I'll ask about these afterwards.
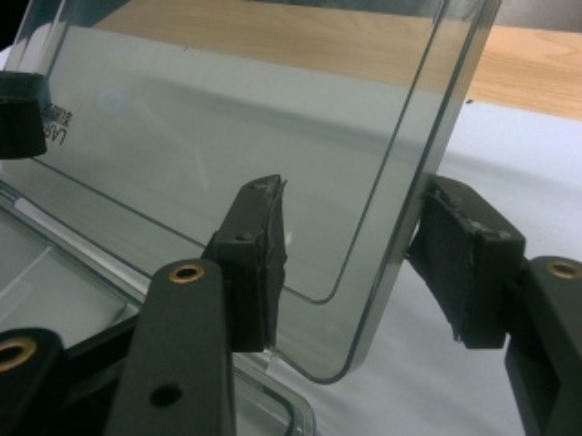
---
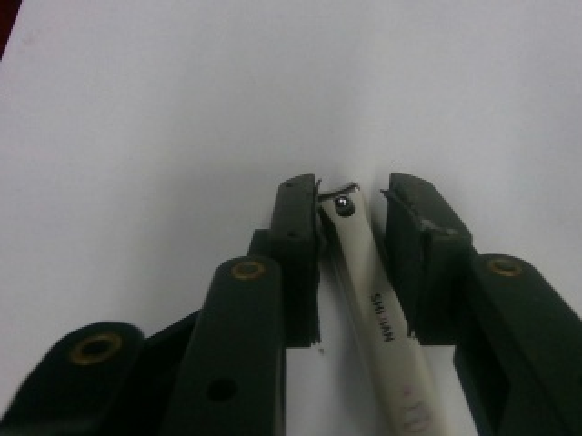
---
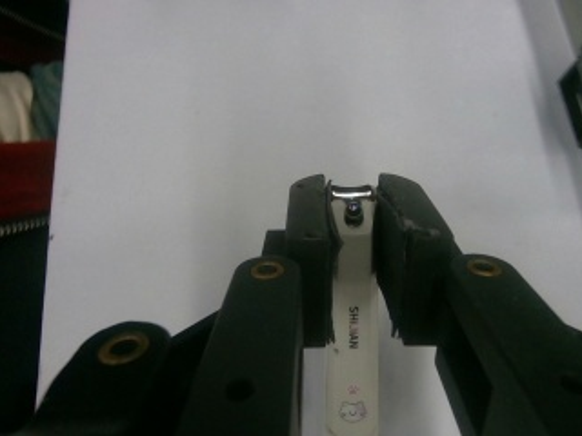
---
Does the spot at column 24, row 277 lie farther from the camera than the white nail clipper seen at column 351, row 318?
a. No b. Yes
b
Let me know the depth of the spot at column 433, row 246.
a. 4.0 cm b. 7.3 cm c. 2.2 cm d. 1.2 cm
b
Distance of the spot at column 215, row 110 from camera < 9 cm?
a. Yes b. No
b
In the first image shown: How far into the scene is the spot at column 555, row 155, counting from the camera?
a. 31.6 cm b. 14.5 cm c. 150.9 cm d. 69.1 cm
b
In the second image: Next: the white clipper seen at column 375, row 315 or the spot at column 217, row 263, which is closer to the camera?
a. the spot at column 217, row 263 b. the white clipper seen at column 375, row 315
b
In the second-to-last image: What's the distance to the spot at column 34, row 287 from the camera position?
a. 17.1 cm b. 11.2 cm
b
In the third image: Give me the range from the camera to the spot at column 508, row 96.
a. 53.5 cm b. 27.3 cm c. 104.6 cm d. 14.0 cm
d
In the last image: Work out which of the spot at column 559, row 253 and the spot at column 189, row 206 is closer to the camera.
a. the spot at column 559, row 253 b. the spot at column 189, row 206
a
